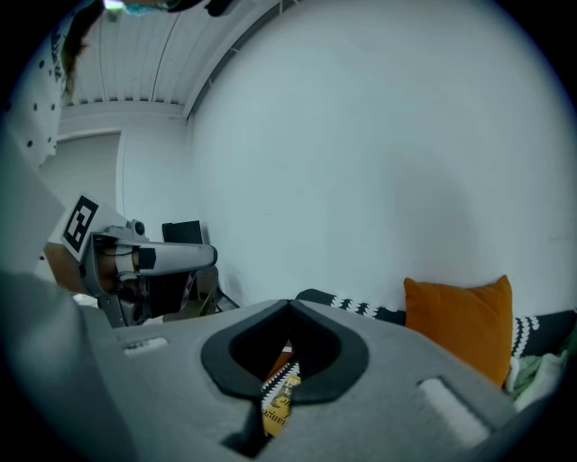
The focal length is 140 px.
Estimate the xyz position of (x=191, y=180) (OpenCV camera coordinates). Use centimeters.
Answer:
(-142.8, -76.0, 167.7)

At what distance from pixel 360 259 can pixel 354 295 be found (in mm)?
153

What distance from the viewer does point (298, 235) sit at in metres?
0.60

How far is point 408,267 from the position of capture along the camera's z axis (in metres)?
0.34

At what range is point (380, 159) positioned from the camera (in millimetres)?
346

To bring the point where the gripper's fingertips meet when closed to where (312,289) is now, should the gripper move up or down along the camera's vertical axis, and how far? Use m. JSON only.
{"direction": "down", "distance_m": 0.209}

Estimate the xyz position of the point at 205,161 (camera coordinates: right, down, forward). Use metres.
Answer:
(-0.899, -0.757, 1.228)

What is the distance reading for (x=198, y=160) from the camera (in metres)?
1.37

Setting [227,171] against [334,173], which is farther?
[227,171]

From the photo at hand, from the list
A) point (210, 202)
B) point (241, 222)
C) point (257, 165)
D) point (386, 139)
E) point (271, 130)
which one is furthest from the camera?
point (210, 202)

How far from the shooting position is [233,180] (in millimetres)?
885

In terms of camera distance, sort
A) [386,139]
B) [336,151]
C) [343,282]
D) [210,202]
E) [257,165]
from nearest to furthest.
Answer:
1. [386,139]
2. [336,151]
3. [343,282]
4. [257,165]
5. [210,202]

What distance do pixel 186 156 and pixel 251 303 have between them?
215.7 centimetres

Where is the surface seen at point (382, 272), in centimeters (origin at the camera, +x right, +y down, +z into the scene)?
(31.5, 13.5, 39.9)

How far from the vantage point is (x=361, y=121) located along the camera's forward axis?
1.134 ft

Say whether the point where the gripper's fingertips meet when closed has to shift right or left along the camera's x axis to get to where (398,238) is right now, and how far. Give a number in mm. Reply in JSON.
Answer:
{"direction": "right", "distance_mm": 341}

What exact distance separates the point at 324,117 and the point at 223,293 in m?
1.91

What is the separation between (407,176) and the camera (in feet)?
1.00

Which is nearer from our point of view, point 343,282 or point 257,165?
point 343,282

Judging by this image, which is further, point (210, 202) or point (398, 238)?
point (210, 202)

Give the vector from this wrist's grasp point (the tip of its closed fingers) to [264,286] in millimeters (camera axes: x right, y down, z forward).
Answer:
(-157, 303, 757)

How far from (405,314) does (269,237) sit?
2.264ft

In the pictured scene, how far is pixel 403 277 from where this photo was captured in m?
0.35

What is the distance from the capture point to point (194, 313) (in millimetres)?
804

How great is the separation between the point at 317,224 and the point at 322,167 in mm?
220

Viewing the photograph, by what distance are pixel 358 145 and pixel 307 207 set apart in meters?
0.29

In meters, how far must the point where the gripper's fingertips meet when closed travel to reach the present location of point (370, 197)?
0.42
